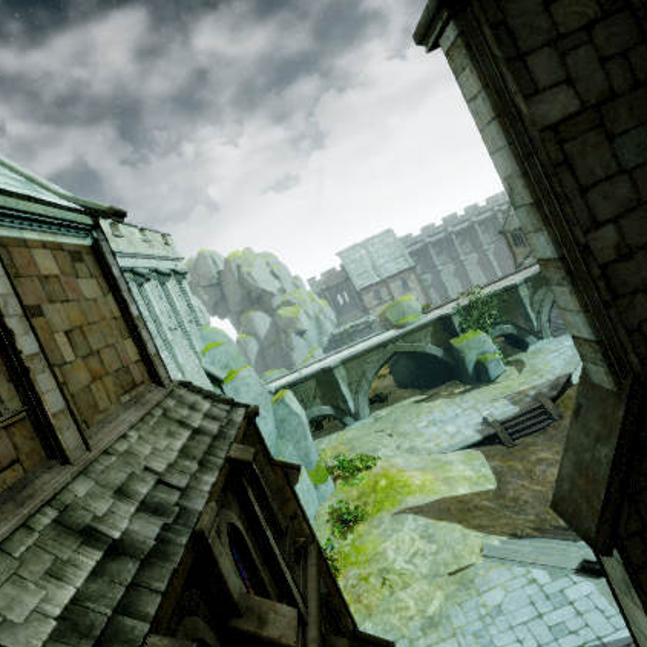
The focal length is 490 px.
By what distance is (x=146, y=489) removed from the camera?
690cm

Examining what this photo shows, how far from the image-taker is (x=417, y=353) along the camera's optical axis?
120ft

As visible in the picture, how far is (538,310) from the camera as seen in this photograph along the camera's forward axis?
3648 centimetres

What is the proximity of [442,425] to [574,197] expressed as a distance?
26535 mm

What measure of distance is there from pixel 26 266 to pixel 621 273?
8363 millimetres

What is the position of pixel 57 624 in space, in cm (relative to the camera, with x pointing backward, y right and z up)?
(-440, -234, -261)

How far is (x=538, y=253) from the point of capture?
6.33 m

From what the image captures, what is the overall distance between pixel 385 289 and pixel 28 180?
197 feet

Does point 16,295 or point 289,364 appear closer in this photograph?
point 16,295

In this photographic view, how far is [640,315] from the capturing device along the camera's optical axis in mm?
5834

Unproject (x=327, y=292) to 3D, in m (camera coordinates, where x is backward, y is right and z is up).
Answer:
(-72.56, 0.38, 4.85)

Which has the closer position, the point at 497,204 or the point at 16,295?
the point at 16,295

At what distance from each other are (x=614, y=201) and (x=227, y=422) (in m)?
8.12

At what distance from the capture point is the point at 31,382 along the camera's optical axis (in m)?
6.34

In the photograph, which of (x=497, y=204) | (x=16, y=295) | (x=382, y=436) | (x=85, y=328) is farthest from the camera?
(x=497, y=204)

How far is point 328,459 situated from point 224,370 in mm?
11429

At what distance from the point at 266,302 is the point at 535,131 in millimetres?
63837

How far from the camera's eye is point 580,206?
224 inches

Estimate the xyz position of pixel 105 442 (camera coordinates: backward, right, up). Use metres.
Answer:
(-7.38, -3.30, -1.77)

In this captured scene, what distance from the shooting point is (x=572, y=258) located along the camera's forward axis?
586 cm

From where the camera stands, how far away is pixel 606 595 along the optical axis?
49.4 ft

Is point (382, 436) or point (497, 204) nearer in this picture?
point (382, 436)

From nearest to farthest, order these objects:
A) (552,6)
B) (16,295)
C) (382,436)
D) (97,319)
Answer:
(552,6), (16,295), (97,319), (382,436)
